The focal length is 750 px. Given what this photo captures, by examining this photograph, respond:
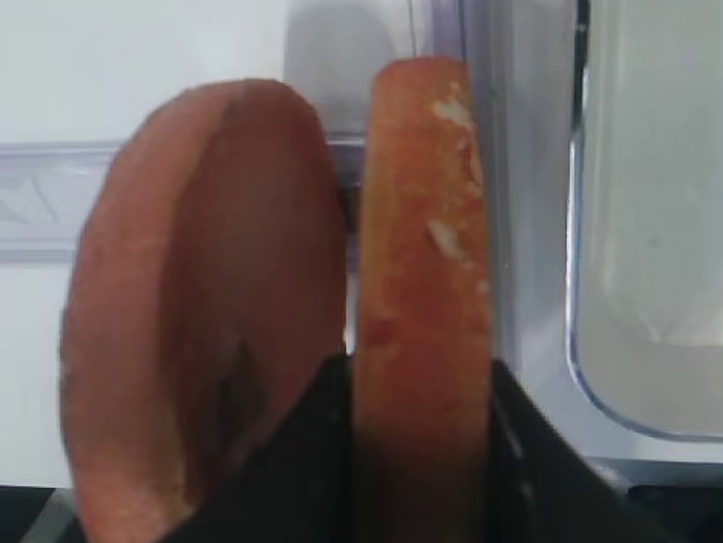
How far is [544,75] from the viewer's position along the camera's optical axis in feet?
0.521

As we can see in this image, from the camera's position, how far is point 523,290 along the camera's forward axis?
19.1 centimetres

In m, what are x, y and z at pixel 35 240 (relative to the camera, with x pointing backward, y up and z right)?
(-0.212, 0.009, -0.088)

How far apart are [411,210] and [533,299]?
4.14 inches

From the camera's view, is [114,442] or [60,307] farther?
[60,307]

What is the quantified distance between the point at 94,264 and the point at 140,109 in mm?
91

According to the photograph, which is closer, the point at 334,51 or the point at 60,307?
the point at 334,51

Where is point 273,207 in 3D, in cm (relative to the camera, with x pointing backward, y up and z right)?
(-13.1, 1.1, -1.5)

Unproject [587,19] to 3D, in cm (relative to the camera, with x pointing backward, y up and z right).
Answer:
(-15.1, 5.2, 4.7)

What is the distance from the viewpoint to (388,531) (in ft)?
0.308

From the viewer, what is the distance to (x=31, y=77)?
0.185 metres

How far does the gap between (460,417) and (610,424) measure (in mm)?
140

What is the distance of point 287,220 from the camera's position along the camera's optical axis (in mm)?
138

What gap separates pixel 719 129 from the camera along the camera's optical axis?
0.160m

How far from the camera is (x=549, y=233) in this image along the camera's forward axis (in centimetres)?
18.1

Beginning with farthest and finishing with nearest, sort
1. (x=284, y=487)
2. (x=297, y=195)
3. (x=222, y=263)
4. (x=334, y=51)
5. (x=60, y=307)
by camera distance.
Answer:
(x=60, y=307) > (x=334, y=51) > (x=297, y=195) > (x=222, y=263) > (x=284, y=487)

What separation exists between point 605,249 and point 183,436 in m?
0.119

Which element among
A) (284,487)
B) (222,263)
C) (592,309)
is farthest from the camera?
(592,309)

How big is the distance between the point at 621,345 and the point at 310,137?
101mm

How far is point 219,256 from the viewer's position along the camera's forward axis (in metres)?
0.112

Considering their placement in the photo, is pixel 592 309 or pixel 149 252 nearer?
pixel 149 252

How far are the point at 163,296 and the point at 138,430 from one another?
0.056 feet

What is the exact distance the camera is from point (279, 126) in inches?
5.23
